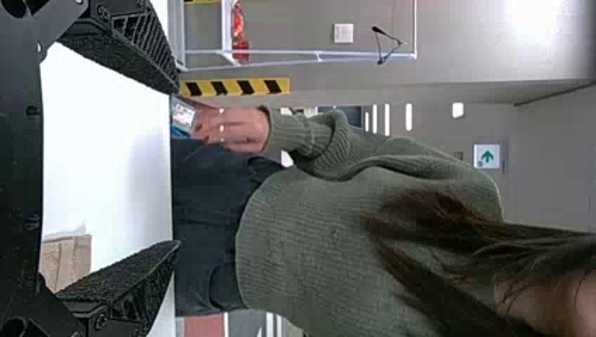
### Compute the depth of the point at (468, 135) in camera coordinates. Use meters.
3.558 meters

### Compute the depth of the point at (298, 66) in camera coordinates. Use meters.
2.021 meters

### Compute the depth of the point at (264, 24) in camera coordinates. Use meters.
2.048 meters

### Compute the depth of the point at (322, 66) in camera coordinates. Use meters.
2.007 meters

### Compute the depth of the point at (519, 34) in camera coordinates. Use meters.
1.860 meters

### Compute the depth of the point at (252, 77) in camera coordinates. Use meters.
2.065 meters

